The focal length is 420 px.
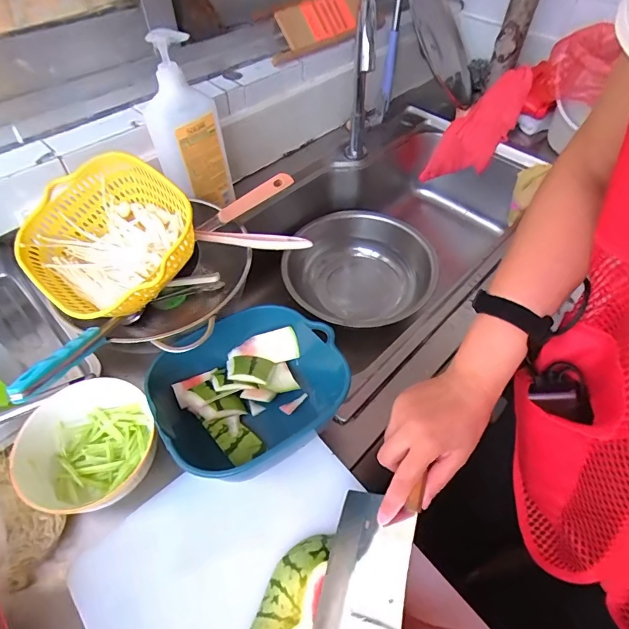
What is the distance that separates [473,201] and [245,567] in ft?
3.013

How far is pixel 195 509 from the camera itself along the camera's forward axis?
45.7cm

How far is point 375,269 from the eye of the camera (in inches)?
40.75

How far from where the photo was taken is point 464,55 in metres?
1.057

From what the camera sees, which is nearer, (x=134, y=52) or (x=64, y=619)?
(x=64, y=619)

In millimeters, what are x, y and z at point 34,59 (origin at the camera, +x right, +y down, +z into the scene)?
(-372, -339, 552)

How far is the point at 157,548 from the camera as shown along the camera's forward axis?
43.2 centimetres

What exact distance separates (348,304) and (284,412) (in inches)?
21.19

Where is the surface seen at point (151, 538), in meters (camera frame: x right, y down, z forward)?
(-0.171, 0.234, 0.435)

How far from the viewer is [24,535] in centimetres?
43.4

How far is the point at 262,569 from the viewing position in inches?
17.79

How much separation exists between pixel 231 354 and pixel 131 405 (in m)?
0.138

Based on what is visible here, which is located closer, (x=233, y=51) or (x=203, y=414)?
(x=203, y=414)

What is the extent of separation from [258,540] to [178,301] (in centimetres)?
36.4

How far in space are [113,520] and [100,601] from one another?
9.7 centimetres

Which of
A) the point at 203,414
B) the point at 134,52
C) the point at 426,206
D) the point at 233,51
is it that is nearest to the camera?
the point at 203,414

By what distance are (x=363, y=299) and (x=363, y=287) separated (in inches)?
1.20

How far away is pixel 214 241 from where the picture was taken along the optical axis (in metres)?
0.591

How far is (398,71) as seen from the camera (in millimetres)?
1006

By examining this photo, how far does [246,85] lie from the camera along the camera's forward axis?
0.758 meters

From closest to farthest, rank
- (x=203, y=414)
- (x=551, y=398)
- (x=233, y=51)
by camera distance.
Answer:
(x=551, y=398) → (x=203, y=414) → (x=233, y=51)

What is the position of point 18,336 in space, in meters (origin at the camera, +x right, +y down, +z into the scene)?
(-0.477, 0.035, 0.671)

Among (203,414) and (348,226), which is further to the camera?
(348,226)
